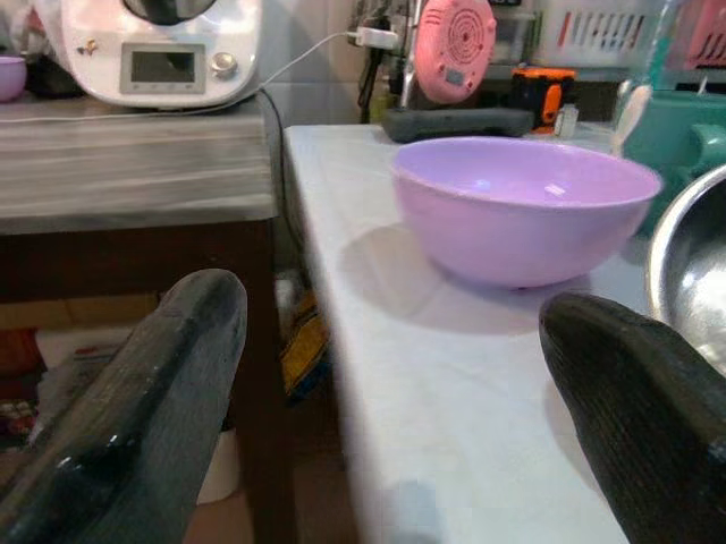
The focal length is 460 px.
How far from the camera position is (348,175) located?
17.85 inches

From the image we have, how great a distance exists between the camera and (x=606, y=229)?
0.684 ft

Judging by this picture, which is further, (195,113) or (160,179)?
(195,113)

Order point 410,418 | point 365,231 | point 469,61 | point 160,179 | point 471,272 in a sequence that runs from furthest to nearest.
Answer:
point 469,61
point 160,179
point 365,231
point 471,272
point 410,418

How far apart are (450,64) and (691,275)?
51.4 centimetres

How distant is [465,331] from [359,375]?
0.195 feet

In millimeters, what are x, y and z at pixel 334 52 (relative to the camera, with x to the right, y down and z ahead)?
(-66, -450, 944)

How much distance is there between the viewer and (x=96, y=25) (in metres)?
0.661

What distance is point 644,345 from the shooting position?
7.0cm

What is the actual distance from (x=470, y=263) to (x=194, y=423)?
0.186 meters

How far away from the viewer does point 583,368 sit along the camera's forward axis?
3.28 inches

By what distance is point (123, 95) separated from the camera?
2.117ft

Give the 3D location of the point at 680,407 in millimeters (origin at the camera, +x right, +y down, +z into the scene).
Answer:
(41, 18, 60)

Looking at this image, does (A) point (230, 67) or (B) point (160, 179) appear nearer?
(B) point (160, 179)

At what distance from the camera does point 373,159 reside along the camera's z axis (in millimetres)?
507

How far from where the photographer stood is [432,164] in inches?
11.89

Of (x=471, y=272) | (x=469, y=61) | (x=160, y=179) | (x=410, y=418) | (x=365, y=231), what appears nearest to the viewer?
(x=410, y=418)

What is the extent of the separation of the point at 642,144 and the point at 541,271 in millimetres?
144

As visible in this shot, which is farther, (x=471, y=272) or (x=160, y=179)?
(x=160, y=179)

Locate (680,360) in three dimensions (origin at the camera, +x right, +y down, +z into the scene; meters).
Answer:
(0.045, 0.013, 0.066)

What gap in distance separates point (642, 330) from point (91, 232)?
39.1 cm

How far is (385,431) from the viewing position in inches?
6.68
